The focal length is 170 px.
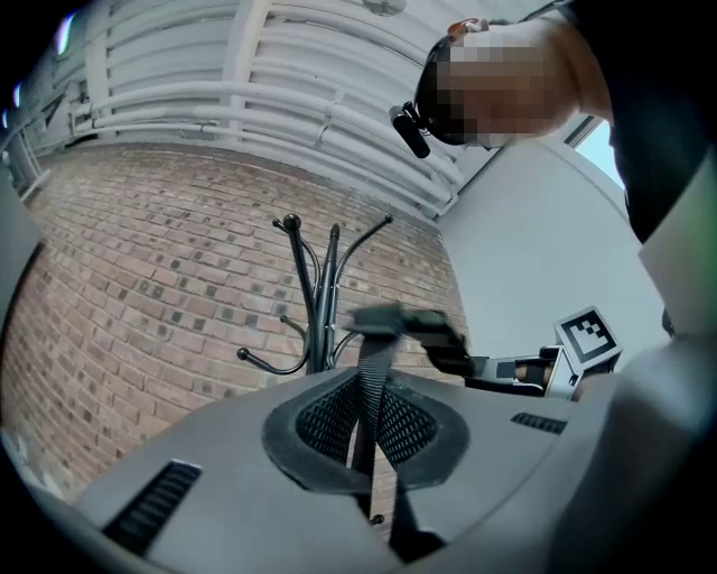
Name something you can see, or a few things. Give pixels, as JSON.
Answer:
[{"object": "webbing", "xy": [372, 387]}]

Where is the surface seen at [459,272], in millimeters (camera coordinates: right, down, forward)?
(748, -92, 1131)

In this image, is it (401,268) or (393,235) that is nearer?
(401,268)

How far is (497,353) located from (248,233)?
137.5cm

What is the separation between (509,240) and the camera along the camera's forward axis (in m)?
0.843

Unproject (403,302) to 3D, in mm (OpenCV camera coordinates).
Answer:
(224, 82, 808)

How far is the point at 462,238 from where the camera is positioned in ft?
3.886

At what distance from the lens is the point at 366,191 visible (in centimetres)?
115.6

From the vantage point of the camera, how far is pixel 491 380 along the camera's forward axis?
15.0 cm

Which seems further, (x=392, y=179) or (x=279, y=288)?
(x=392, y=179)

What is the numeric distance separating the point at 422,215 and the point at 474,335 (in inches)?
42.30

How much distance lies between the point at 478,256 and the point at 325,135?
1.255 meters

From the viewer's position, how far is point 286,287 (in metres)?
0.591

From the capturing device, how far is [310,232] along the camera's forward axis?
0.760 meters

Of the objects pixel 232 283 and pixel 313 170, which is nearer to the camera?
pixel 232 283

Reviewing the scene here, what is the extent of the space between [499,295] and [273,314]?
1165 millimetres

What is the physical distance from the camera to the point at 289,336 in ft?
1.709

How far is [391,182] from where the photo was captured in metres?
1.060
